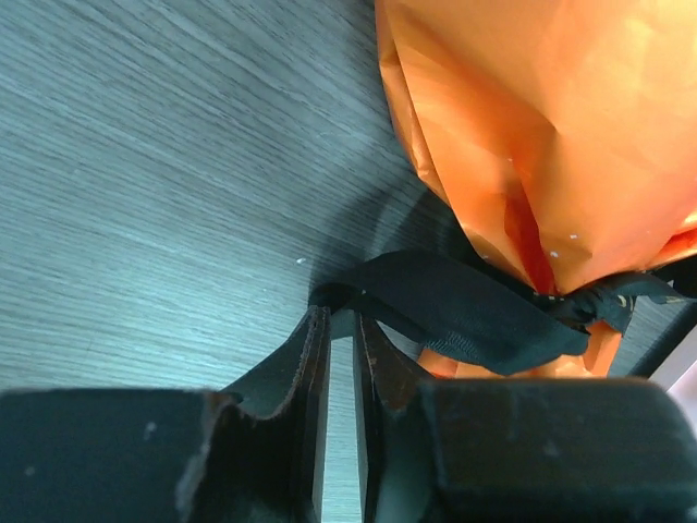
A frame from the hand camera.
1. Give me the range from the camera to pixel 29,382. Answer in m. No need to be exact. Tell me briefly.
Maybe 0.16m.
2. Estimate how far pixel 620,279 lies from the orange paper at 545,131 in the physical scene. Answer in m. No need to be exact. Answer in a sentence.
It's about 0.08m.
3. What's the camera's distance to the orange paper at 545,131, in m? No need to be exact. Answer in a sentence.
The camera is 0.10m from the orange paper at 545,131.
